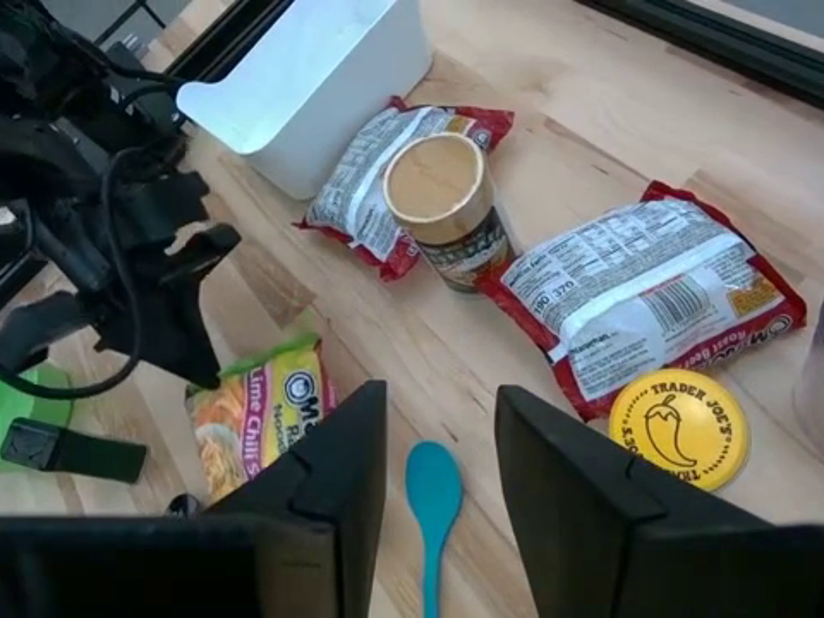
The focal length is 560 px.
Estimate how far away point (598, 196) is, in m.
0.385
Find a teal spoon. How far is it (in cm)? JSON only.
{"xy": [435, 488], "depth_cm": 34.4}
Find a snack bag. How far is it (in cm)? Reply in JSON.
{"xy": [649, 292], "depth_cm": 29.4}
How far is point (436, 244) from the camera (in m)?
0.318
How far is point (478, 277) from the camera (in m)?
0.351
